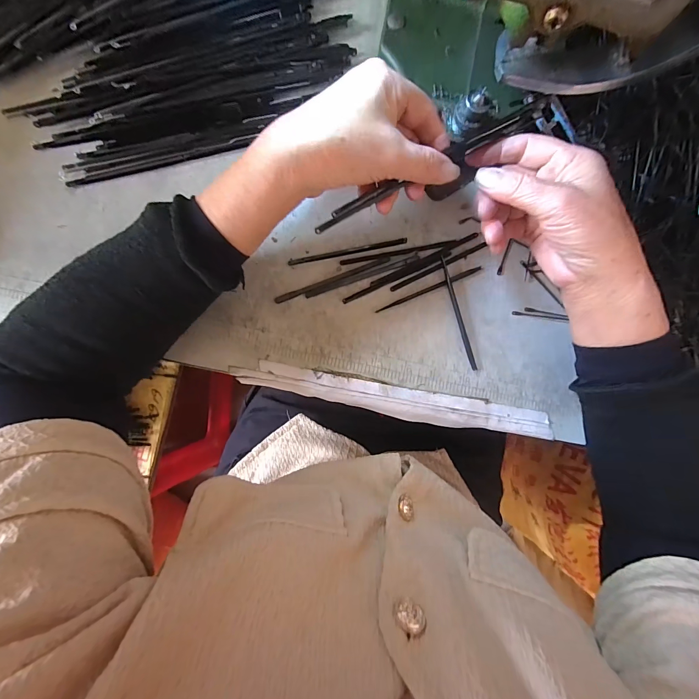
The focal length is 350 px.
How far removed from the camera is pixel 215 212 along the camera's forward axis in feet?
0.64

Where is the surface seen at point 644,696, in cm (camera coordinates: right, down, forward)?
(15.3, 18.0, 18.1)

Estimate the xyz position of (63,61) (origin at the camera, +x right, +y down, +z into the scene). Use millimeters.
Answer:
(-221, -222, 269)

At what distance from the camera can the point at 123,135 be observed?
10.84 inches

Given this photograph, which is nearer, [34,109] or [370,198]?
[370,198]

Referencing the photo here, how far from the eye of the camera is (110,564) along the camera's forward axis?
157 millimetres

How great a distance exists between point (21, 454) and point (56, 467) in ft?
0.06

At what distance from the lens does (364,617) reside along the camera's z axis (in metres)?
0.19

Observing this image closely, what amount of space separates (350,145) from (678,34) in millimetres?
166

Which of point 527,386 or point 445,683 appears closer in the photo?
point 445,683

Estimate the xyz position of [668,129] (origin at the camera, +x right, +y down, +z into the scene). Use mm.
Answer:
(244, -168, 266)

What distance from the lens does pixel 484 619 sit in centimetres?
19.0

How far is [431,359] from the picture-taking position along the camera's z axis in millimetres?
291

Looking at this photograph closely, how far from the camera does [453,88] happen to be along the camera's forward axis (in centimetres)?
27.4

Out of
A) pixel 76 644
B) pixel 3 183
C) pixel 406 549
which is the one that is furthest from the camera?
pixel 3 183

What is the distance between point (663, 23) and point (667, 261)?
0.681ft

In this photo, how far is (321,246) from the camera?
288mm

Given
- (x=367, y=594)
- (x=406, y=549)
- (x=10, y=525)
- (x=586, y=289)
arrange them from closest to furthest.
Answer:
(x=10, y=525), (x=367, y=594), (x=406, y=549), (x=586, y=289)

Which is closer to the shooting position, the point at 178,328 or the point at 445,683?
the point at 445,683

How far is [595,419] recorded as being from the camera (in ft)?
0.91

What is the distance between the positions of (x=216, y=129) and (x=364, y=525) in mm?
320

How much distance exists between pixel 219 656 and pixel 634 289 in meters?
0.30

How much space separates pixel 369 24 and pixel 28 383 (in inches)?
14.69
